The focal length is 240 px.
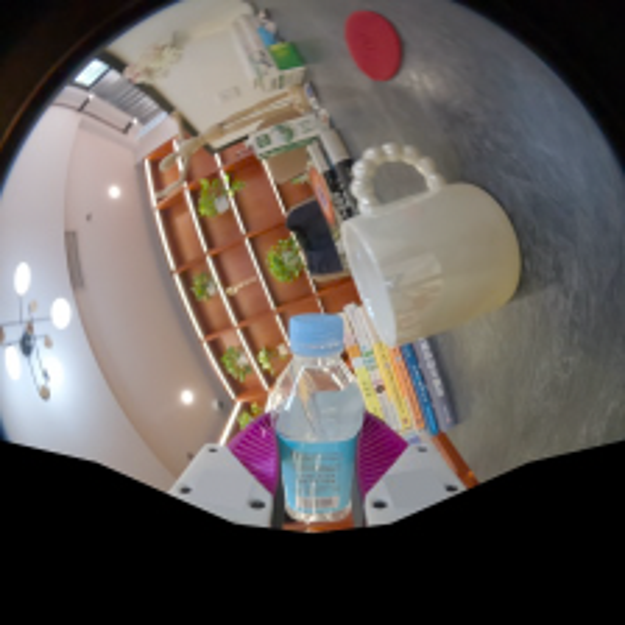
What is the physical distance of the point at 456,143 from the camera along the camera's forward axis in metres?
0.102

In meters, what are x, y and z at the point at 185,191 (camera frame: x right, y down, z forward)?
(-1.366, -1.275, 2.093)

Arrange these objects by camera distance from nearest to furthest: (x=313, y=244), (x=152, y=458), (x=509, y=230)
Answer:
(x=509, y=230) → (x=313, y=244) → (x=152, y=458)

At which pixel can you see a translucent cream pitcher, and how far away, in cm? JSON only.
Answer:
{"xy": [431, 255], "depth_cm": 9.8}

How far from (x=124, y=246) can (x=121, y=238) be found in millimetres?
96

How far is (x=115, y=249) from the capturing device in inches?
63.64

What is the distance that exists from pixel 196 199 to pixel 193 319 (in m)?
1.321

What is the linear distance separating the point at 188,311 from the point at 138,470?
1697 mm

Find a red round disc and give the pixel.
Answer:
(375,40)

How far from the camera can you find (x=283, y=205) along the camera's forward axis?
229.6 cm

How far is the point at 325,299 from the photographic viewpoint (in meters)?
2.552

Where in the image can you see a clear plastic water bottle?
(322, 425)

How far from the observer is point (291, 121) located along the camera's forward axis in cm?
34.8

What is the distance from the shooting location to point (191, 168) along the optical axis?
86.08 inches

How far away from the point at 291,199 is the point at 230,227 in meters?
0.704

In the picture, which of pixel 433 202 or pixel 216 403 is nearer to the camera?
pixel 433 202

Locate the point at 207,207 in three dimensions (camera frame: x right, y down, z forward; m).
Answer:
(-1.043, -1.014, 2.078)

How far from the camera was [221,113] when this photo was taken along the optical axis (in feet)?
2.599

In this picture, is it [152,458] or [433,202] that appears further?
[152,458]

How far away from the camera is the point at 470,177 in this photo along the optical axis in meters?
0.109
